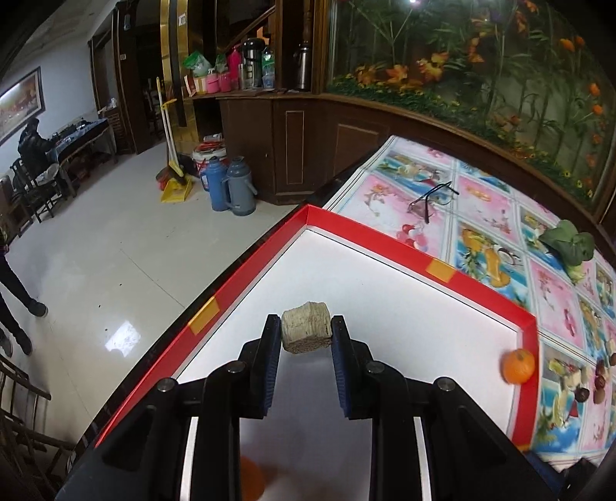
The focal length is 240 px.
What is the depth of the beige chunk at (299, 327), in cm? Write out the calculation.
True size ≈ 2.4 cm
Edge pixels: (281, 329), (330, 325)
Apparent size = √((330 − 281)² + (329 − 325)²) = 49 px
Distance from the camera = focal length × true size / apparent size = 240 × 2.4 / 49 = 11.8 cm
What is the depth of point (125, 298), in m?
1.02
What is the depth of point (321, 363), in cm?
14.4
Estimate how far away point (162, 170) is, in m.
1.79
